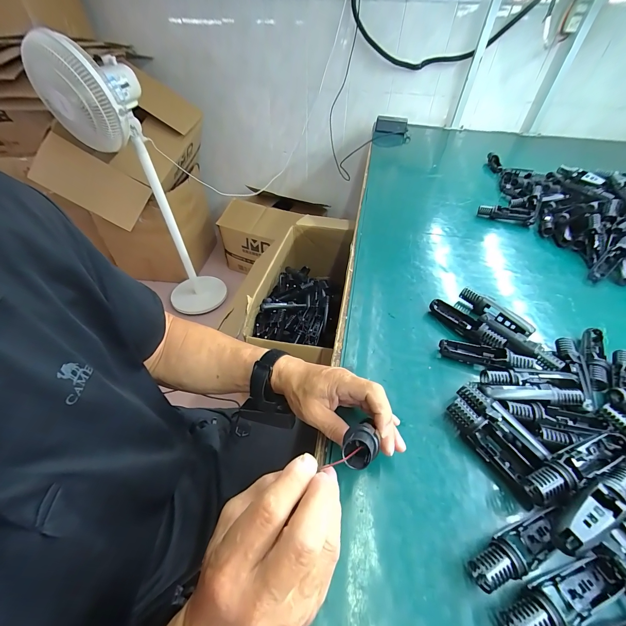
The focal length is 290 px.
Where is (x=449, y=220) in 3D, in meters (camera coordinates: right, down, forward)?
(0.351, -0.238, 0.742)

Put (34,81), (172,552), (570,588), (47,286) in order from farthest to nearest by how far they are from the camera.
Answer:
(34,81) → (172,552) → (570,588) → (47,286)

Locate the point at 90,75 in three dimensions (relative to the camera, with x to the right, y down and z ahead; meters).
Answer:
(-0.611, -0.652, 0.796)

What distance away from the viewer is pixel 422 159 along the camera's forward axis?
1279 millimetres

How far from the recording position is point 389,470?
32.4 cm

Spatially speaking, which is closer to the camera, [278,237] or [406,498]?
[406,498]

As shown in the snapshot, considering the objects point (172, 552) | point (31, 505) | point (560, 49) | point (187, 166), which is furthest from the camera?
point (187, 166)

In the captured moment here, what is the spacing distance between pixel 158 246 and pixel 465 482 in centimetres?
160.5

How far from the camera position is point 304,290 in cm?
80.9

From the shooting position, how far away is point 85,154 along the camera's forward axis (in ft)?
3.92

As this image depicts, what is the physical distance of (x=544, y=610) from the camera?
0.23m

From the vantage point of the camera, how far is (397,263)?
24.17 inches

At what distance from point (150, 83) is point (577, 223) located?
63.40 inches

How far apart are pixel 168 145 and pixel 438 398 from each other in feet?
5.05

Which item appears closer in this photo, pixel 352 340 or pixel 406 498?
pixel 406 498

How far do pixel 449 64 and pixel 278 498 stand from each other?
5.370 ft

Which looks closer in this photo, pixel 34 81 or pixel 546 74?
pixel 34 81

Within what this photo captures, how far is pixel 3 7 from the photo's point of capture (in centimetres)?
114.6

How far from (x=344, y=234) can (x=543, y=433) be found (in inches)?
29.32

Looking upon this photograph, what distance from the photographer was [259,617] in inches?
6.15

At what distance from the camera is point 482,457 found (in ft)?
1.12

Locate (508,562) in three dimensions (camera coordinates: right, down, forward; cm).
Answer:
(16.8, 21.5, 24.9)

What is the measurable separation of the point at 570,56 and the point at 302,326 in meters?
1.53
